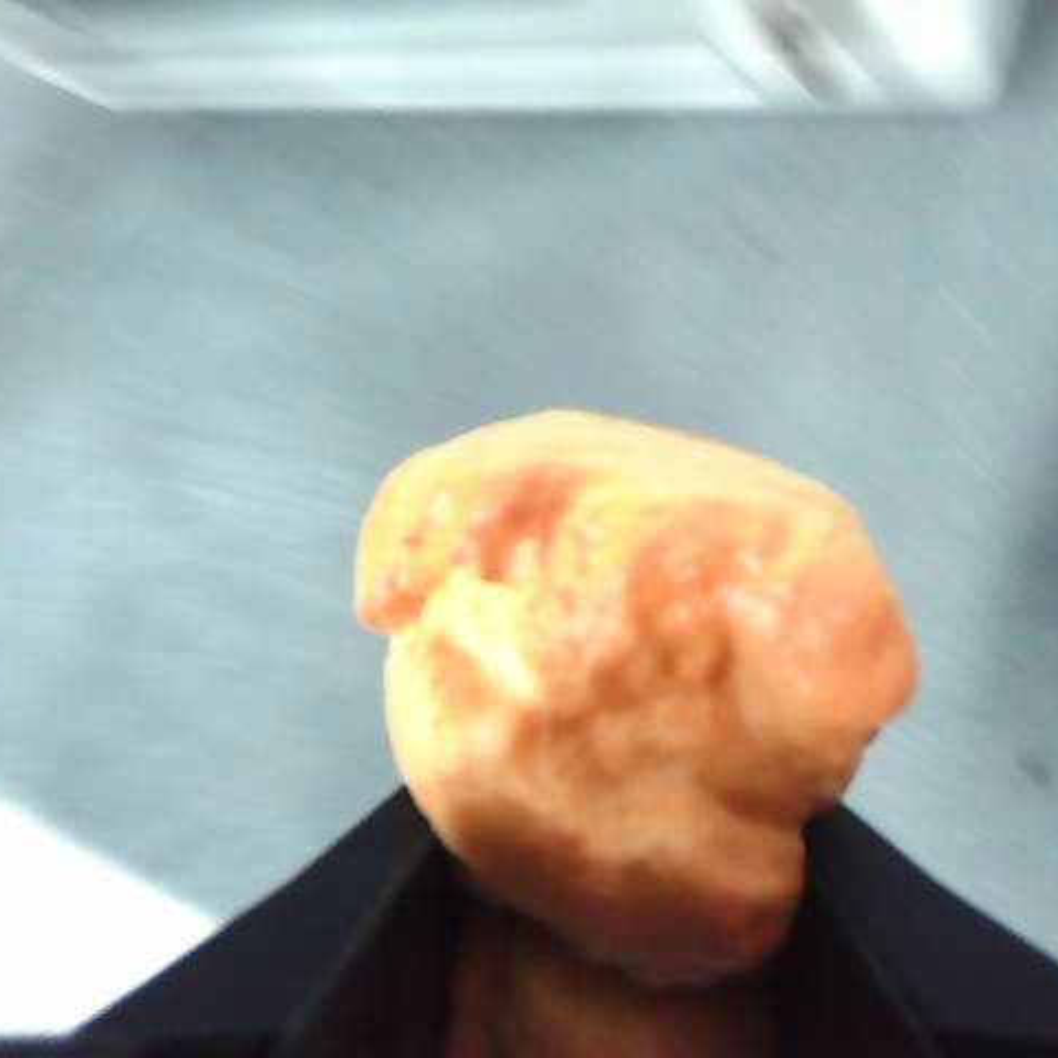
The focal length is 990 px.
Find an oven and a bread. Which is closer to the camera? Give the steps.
Oven: pixel (474, 58), depth ≈ 31.2 cm
Bread: pixel (631, 671), depth ≈ 8.1 cm
Comparison: 8.1 < 31.2
Answer: bread
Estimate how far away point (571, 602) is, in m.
0.082
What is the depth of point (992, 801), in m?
0.244
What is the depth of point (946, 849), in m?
0.247
